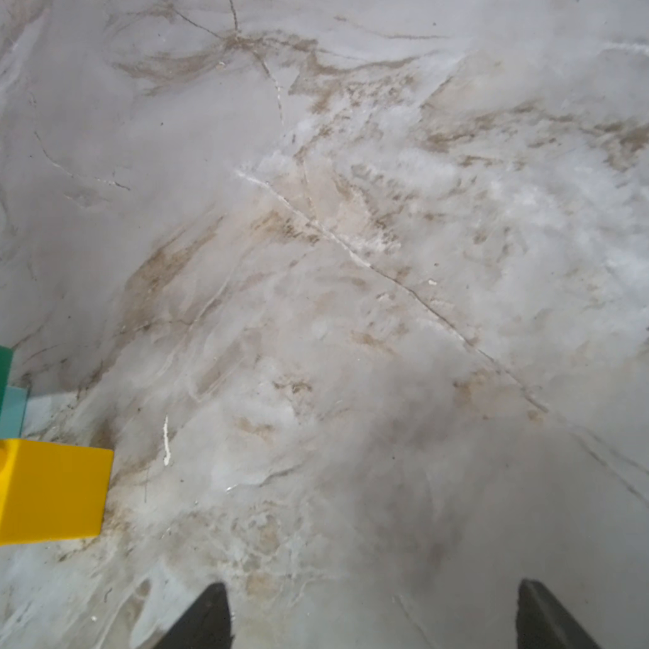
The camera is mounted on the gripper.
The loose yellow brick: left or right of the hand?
left
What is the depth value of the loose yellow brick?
0.144 metres
